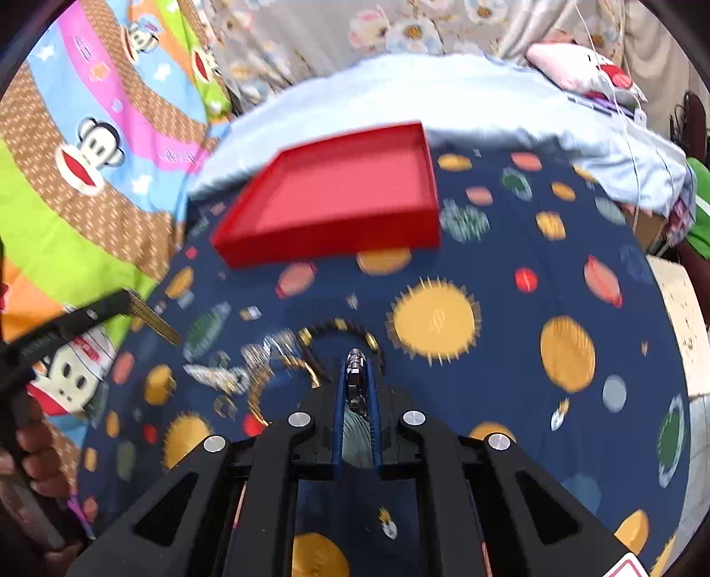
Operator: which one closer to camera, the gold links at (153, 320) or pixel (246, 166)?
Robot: The nearer one is the gold links at (153, 320).
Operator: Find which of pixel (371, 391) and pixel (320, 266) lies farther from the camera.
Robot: Pixel (320, 266), by depth.
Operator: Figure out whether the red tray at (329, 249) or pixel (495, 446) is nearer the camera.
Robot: It looks like pixel (495, 446) is nearer.
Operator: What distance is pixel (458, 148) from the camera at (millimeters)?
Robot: It's about 363 mm away.
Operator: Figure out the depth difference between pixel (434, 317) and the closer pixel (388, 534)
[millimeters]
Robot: Pixel (434, 317) is farther by 84 mm.
